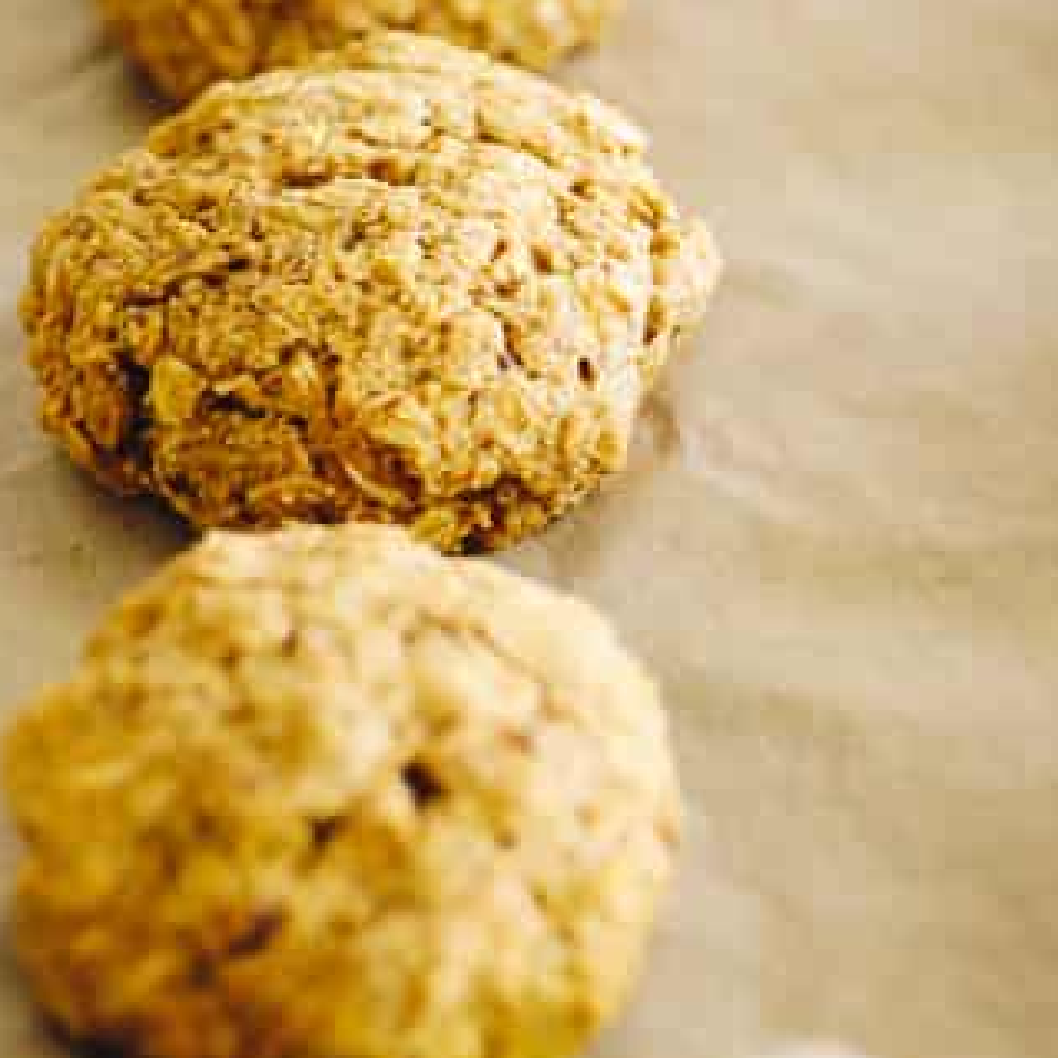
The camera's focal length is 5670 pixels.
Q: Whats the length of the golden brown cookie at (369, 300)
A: Somewhere around 6.5 centimetres.
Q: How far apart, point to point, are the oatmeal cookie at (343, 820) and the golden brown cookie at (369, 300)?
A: 6.9 centimetres or so.
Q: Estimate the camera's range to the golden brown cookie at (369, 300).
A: That's 53.0 centimetres.
